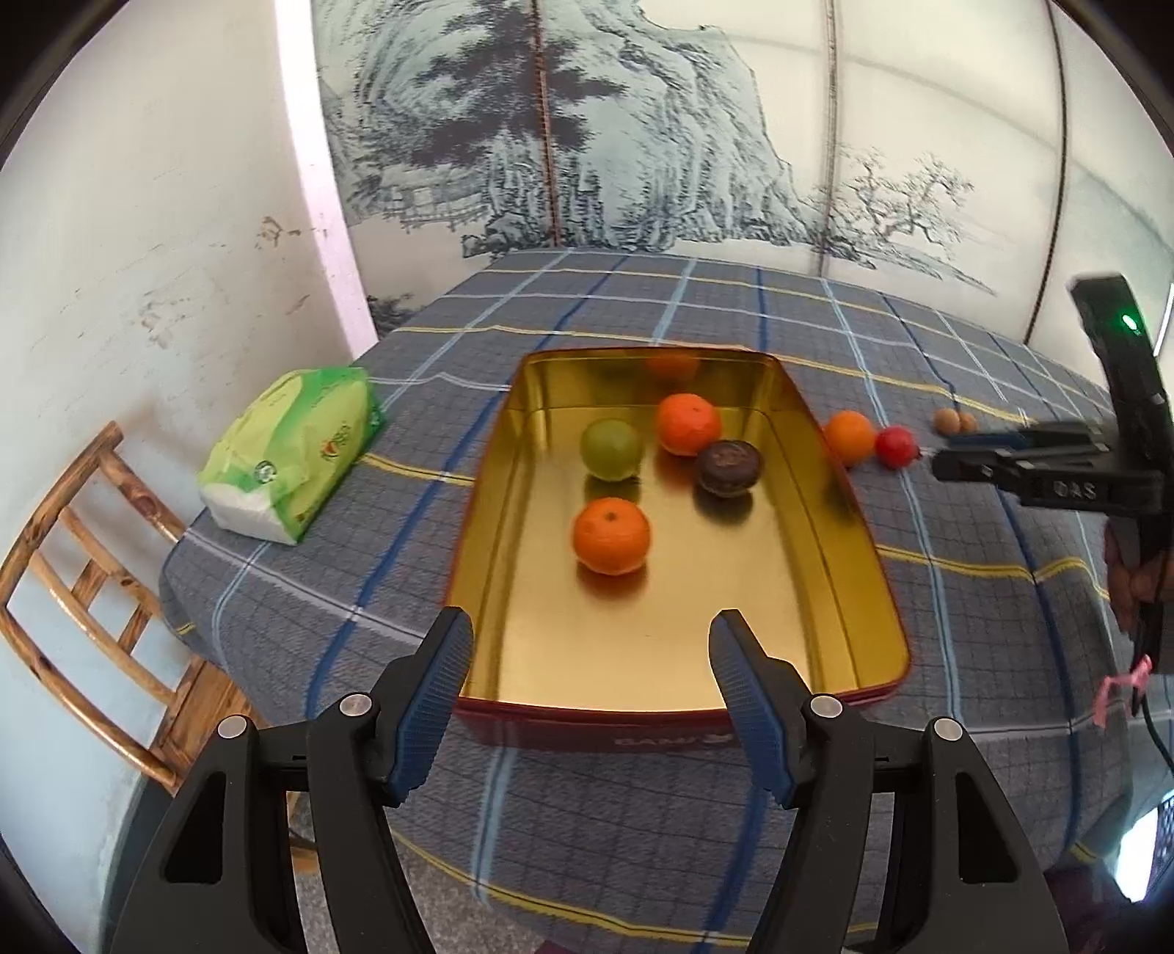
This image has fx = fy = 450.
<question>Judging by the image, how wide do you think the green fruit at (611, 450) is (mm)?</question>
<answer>37 millimeters.</answer>
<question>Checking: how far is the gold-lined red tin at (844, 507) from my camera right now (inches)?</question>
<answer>7.6 inches.</answer>
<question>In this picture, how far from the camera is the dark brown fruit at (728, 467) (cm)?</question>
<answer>24.6 centimeters.</answer>
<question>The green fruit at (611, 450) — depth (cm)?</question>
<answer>25.3 centimeters.</answer>
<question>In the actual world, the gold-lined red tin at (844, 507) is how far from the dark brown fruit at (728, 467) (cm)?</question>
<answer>7.2 centimeters.</answer>
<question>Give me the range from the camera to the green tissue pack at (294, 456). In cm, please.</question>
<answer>24.6 centimeters.</answer>
